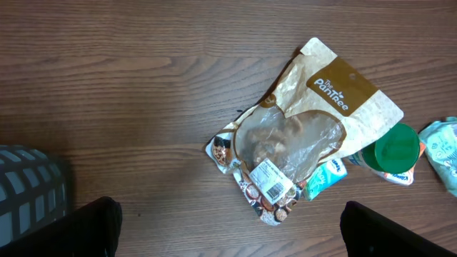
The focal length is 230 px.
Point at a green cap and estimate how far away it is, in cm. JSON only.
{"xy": [390, 154], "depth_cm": 28.7}
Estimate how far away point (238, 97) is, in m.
0.341
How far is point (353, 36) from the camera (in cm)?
36.7
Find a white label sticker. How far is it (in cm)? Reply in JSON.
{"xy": [273, 184], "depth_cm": 29.1}
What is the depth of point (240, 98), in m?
0.341
